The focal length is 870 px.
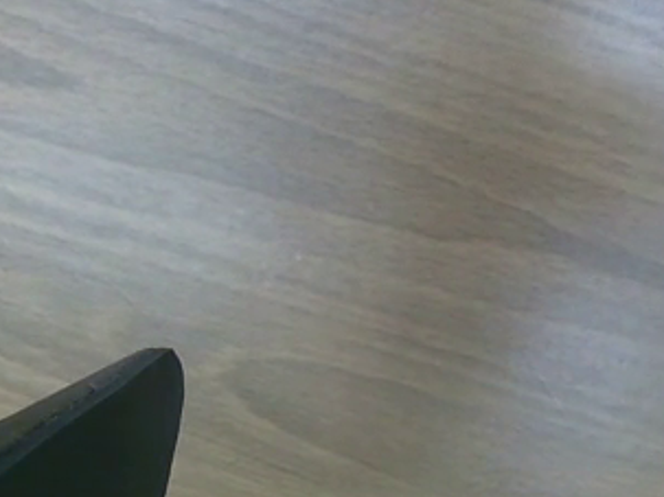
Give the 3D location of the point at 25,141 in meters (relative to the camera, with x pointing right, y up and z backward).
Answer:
(-0.082, 0.029, -0.247)

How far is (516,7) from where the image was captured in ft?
0.68

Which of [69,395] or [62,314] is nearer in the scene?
[69,395]

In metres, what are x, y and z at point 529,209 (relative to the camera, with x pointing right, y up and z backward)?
(0.051, 0.010, -0.221)

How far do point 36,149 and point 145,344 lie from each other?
0.06m

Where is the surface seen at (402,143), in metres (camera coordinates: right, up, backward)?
(0.018, 0.027, -0.224)

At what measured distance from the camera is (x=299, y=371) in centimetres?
24.8

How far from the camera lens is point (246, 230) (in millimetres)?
240

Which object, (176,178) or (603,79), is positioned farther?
(176,178)

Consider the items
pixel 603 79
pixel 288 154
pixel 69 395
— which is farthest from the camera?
pixel 288 154

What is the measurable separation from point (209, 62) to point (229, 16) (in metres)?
0.01

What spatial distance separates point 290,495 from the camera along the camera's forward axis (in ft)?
0.85

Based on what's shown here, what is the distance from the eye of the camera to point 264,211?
23.7 cm

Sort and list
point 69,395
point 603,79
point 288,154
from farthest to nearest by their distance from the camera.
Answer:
point 288,154
point 603,79
point 69,395

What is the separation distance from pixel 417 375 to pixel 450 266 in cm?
3.3

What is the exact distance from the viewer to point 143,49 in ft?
0.76

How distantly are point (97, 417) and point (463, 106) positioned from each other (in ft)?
0.43

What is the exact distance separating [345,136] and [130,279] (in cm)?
7.4

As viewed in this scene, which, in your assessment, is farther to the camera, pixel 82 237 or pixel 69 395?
pixel 82 237

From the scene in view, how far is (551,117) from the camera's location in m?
0.21

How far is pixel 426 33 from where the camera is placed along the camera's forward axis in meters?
0.21

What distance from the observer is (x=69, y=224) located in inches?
9.88

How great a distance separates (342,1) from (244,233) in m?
0.07
